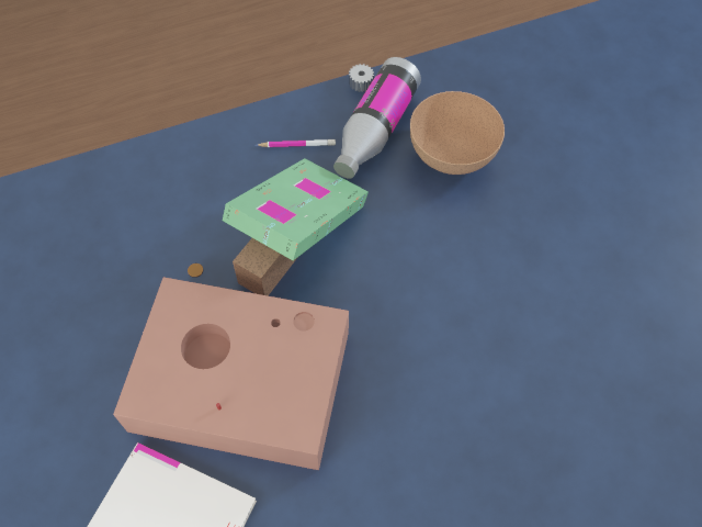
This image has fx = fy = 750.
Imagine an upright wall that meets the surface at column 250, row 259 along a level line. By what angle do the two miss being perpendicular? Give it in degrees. 0
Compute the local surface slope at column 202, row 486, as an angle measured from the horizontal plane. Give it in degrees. 0
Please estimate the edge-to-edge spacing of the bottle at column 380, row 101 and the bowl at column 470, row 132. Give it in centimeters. 2.1
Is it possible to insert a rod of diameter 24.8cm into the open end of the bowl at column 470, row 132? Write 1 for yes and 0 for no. 0
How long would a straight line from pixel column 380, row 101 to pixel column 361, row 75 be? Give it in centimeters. 10.6
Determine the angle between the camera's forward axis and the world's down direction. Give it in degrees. 30
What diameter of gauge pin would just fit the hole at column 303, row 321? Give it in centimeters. 2.3
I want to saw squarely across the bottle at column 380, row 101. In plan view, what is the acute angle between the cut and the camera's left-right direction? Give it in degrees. 24
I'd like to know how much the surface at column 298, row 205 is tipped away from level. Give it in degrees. 29
